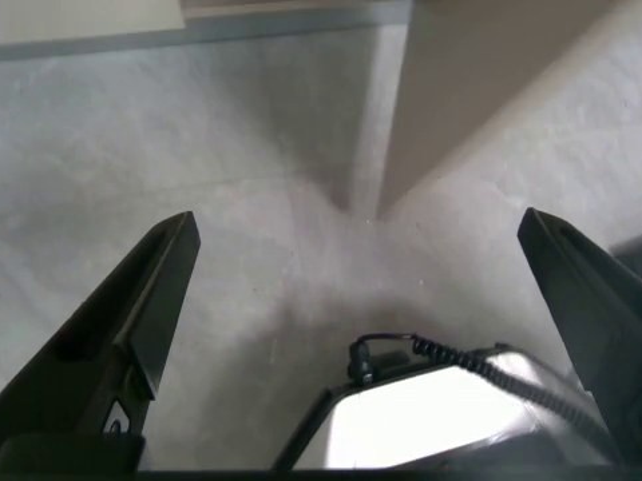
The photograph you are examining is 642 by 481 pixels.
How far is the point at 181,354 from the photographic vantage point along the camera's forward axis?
69.4 cm

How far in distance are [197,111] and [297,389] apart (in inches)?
19.91

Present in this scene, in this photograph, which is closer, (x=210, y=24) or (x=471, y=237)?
(x=210, y=24)

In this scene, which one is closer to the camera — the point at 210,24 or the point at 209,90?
the point at 210,24

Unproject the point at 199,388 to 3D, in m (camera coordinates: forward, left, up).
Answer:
(0.692, 0.193, -0.235)

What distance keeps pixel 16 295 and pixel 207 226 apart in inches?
12.07

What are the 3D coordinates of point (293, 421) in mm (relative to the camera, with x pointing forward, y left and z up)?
(699, 45, -293)

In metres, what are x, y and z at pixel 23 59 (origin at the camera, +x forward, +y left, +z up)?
(0.738, 0.501, 0.305)

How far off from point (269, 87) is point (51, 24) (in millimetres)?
337

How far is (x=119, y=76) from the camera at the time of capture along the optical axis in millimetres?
757

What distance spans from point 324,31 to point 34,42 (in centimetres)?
48.0

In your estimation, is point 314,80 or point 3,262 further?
point 314,80

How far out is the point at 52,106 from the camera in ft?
2.396

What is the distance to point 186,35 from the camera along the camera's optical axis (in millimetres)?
770

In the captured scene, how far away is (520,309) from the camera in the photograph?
0.786 m

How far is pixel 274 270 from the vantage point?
738 mm

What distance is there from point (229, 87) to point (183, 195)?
21.5 centimetres

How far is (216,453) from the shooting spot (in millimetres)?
681

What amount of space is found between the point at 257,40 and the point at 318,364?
0.595 metres

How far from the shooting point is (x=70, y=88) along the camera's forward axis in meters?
0.740

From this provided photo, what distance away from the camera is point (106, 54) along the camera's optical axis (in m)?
0.762
